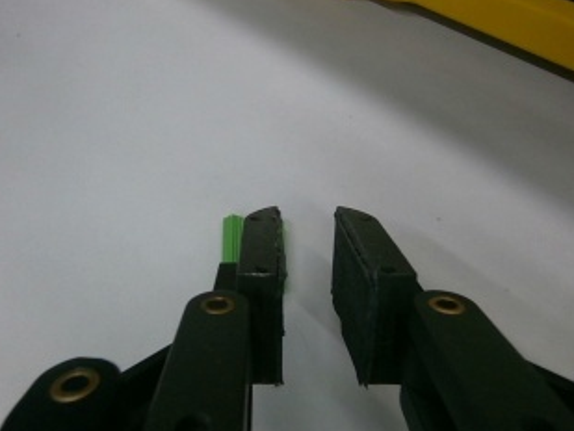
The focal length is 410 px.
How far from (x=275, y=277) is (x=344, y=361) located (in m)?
0.048

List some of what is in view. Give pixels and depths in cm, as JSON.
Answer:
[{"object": "small green plastic block", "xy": [229, 238], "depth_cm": 12.9}]

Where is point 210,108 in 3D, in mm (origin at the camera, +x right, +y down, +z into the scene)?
(-31, -43, 161)

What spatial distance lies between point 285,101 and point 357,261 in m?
0.097

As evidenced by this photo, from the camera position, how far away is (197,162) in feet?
0.486

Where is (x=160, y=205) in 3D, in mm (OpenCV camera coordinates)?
(-44, -4, 140)

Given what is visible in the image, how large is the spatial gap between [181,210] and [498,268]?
0.334ft

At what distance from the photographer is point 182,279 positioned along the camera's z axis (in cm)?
12.5

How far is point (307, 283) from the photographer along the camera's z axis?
0.123 m

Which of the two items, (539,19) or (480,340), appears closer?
(480,340)

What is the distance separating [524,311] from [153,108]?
14.9 centimetres

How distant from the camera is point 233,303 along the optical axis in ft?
0.231

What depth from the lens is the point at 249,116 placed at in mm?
158

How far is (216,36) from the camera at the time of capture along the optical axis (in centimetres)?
18.4

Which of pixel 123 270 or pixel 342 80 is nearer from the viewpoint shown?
pixel 123 270

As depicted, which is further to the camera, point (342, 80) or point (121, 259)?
point (342, 80)

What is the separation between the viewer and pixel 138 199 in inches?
5.58

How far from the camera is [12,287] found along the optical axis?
12.8 centimetres
